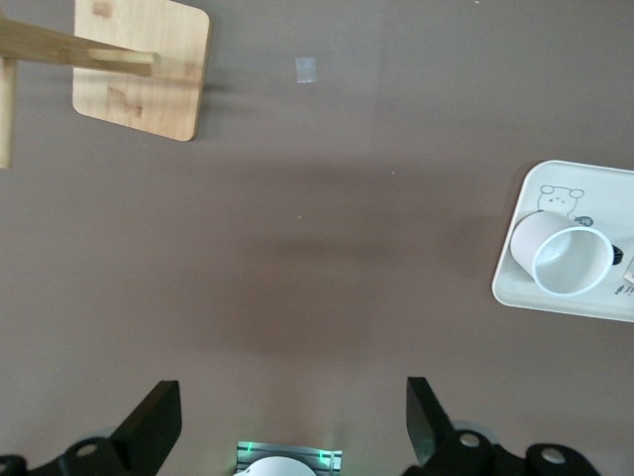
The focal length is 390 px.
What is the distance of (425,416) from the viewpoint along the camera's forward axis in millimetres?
119

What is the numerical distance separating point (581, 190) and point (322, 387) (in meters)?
0.49

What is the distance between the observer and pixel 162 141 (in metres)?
0.52

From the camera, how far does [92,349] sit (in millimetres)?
647

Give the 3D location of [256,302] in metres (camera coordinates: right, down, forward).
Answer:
(-0.100, 0.095, 0.602)

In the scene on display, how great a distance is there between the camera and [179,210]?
1.822 ft

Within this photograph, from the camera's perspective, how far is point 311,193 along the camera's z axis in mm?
538

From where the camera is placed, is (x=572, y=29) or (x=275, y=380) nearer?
(x=572, y=29)

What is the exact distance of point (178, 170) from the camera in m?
0.54

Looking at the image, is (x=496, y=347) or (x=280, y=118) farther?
(x=496, y=347)

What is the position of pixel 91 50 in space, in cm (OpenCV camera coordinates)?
(-21.7, -18.2, 36.0)

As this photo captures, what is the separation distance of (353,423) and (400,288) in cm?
27.7

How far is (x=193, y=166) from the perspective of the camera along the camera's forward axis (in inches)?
20.94

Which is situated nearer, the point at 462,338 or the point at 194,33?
the point at 194,33

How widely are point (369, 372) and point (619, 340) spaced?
395mm

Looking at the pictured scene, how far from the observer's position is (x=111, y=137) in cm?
52.4

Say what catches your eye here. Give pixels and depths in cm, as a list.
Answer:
- cup [565,260]: 54.7 cm
- tray [507,288]: 57.1 cm

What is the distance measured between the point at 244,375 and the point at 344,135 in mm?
426
